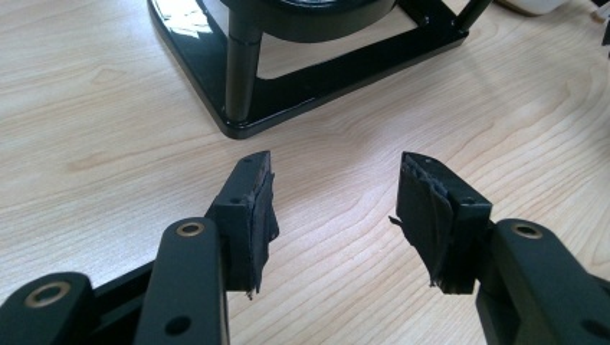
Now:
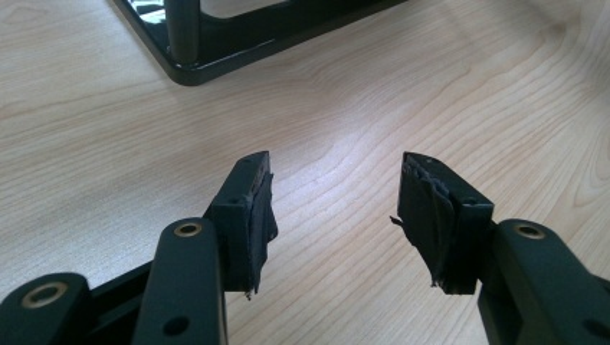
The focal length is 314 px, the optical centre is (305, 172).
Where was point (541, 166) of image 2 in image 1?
[560, 222]
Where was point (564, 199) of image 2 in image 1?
[582, 256]
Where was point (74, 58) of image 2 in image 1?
[144, 113]
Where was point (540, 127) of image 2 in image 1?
[560, 182]
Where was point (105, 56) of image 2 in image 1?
[169, 112]
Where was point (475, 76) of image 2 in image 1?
[498, 131]
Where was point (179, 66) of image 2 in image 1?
[230, 124]
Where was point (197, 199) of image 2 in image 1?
hidden
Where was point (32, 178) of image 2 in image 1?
[109, 221]
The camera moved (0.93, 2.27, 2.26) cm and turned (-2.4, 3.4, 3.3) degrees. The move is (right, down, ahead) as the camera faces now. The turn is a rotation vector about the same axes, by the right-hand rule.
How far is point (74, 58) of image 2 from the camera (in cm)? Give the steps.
Same point in image 1: (144, 113)
Lens distortion: small
Without the rotation = (144, 113) rotated by (2.4, -3.4, -3.3) degrees = (115, 107)
Shift in y = 107 − 58 = 49 px
Pixels from centre = 107 − 172 = -65 px
Depth = (focal length × move down − pixels from centre × move ahead) / shift = (314 × 2.27 − (-65) × 2.26) / 49 = (712.78 − (-146.9)) / 49 = 859.68 / 49 = 17.5 cm
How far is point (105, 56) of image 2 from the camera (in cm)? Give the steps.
Same point in image 1: (169, 112)
Lens distortion: small
Without the rotation = (169, 112) rotated by (2.4, -3.4, -3.3) degrees = (141, 105)
Shift in y = 105 − 56 = 49 px
Pixels from centre = 105 − 172 = -67 px
Depth = (focal length × move down − pixels from centre × move ahead) / shift = (314 × 2.27 − (-67) × 2.26) / 49 = (712.78 − (-151.42)) / 49 = 864.2 / 49 = 17.6 cm
